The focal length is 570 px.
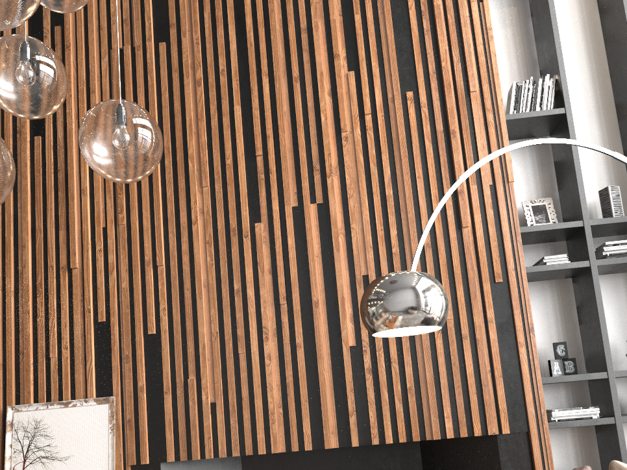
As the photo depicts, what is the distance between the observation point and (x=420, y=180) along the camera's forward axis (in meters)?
3.88

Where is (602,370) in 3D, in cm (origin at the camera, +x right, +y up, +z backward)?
(191, -89, -365)

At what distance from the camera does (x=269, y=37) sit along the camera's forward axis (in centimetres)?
430

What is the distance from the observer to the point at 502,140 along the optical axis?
3926mm

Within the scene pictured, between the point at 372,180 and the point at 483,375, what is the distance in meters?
1.47

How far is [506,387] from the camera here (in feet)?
11.3

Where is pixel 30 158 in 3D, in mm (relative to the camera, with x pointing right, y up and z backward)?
(-1997, 530, -4173)

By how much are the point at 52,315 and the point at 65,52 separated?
6.22ft

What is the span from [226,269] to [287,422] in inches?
42.8

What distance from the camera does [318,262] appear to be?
12.4ft

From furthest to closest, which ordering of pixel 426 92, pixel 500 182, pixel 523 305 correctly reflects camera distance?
pixel 426 92 → pixel 500 182 → pixel 523 305

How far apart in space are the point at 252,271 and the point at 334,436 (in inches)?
47.5

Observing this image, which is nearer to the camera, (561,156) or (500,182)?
(500,182)

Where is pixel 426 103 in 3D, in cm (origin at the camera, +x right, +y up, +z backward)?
(77, 87, -404)

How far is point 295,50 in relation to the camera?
4.22 metres

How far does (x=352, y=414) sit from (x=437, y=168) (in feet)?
5.66

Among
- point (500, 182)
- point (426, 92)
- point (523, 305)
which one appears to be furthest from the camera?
point (426, 92)

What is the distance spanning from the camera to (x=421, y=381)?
3.49m

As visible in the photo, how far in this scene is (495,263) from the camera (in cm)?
367

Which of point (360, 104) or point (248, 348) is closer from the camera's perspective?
point (248, 348)

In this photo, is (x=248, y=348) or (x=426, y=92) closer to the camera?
(x=248, y=348)

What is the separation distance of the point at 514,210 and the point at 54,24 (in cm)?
354

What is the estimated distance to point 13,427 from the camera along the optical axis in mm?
3554
